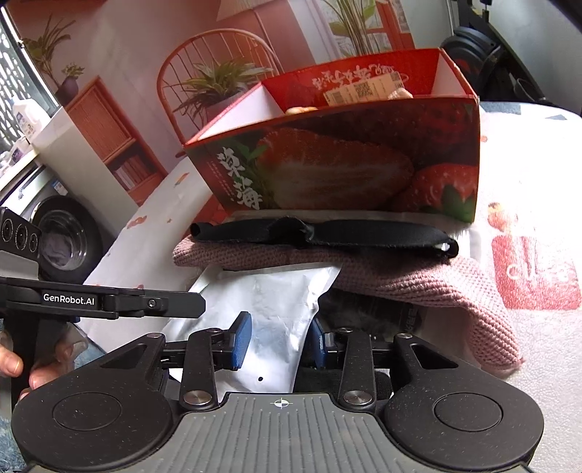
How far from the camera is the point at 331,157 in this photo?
230 millimetres

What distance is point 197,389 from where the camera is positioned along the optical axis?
60mm

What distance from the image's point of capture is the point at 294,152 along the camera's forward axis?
24.2 cm

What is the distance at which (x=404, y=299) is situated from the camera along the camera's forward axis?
16.1 cm

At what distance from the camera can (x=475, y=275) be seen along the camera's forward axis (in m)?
0.153

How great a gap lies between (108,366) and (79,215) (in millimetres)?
1530

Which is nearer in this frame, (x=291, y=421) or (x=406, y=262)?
(x=291, y=421)

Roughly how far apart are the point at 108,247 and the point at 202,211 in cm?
126.7

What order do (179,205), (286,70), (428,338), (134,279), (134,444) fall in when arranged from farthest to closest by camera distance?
(286,70) > (179,205) > (134,279) > (428,338) > (134,444)

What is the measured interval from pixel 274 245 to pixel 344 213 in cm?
9.6

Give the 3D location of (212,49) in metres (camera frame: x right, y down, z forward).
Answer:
(-0.208, -0.652, 0.665)

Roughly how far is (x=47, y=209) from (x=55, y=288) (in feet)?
4.525

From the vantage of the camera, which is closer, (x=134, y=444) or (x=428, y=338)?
(x=134, y=444)

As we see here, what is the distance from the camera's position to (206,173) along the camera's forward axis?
319 mm

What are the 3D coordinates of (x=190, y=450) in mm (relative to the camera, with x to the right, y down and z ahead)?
(-17, 38, 40)

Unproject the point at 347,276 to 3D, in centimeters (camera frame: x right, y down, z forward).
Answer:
(4.8, 1.6, 18.4)

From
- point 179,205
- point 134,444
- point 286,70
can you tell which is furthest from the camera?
point 286,70

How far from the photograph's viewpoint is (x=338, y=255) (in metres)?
0.191

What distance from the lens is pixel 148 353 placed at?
0.075 m

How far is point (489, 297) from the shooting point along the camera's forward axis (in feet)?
0.449

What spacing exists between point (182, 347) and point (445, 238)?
178mm

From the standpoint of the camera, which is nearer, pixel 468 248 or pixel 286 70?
pixel 468 248

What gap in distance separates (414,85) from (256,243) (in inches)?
13.20
